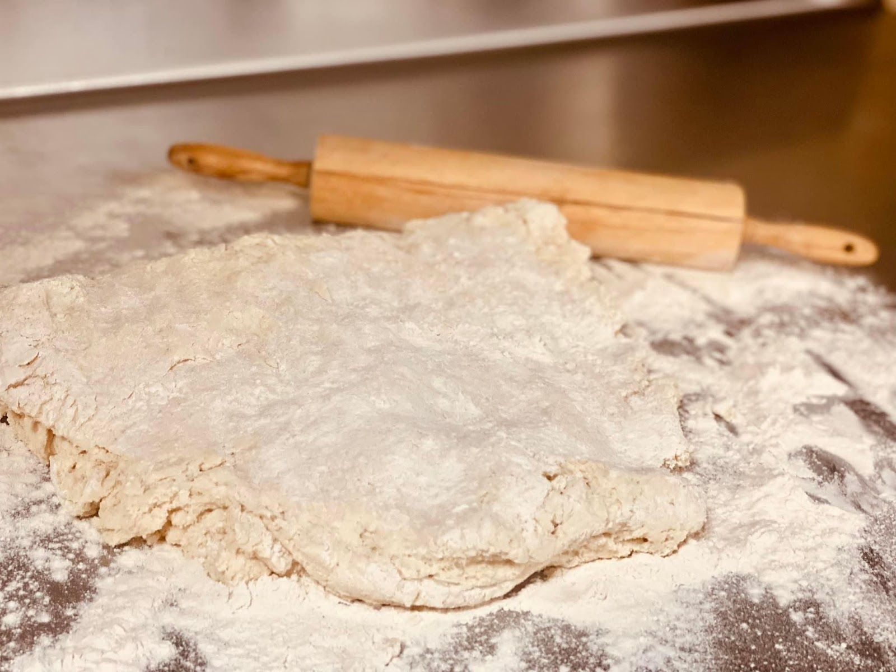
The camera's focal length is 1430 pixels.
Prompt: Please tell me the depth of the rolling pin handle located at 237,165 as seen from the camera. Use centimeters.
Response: 88.9 cm

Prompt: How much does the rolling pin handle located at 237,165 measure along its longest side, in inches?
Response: 3.5 in

